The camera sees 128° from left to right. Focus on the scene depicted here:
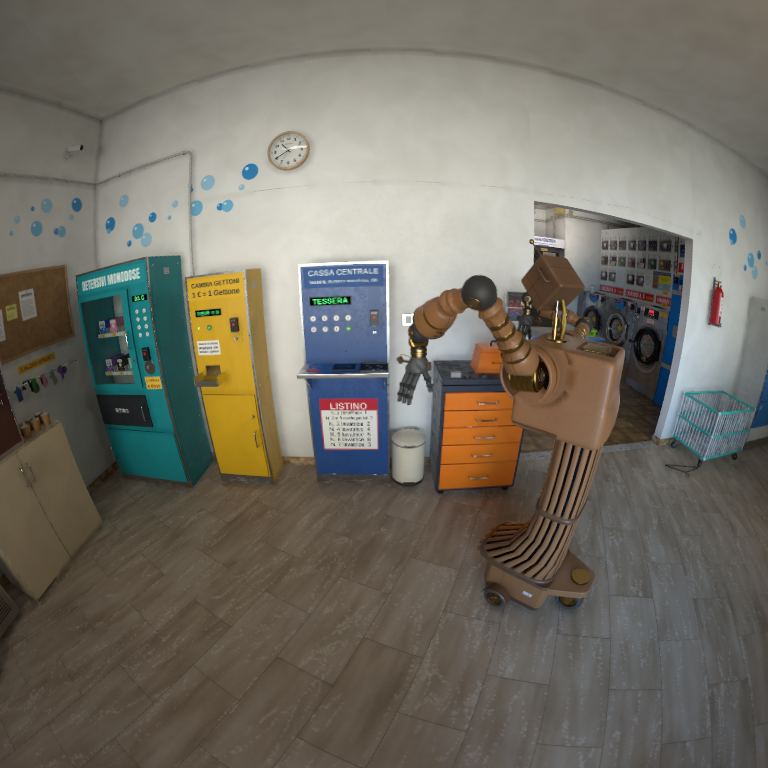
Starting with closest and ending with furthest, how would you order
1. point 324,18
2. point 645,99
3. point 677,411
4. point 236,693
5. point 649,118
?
point 236,693
point 324,18
point 645,99
point 649,118
point 677,411

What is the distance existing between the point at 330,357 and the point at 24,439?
7.045 ft

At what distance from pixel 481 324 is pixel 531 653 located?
2.087 meters

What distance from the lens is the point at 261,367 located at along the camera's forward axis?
2317 mm

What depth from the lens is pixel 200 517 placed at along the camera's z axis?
2.068m

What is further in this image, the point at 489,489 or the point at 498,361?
the point at 489,489

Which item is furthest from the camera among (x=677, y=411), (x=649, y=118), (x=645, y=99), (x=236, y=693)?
(x=677, y=411)

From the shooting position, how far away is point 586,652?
1072 mm

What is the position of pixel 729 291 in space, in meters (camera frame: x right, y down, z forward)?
(3.585, -0.960, 2.170)

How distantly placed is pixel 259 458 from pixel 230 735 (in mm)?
1882

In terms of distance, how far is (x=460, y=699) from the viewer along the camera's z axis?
0.978m

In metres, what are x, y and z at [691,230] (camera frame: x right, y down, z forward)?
(2.814, -1.405, 2.015)

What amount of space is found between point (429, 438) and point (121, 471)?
8.913 ft

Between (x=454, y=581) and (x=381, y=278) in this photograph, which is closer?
(x=454, y=581)

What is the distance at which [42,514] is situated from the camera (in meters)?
1.244

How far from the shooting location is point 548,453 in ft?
9.303

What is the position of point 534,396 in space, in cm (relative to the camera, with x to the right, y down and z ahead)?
(54.2, 4.5, 115.6)

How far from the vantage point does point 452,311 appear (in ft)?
3.133

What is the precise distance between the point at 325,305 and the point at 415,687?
83.75 inches

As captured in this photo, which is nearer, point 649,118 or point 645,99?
point 645,99

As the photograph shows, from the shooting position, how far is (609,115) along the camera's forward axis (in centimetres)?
174.3

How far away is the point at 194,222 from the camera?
2113mm

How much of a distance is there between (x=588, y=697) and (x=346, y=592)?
4.383ft
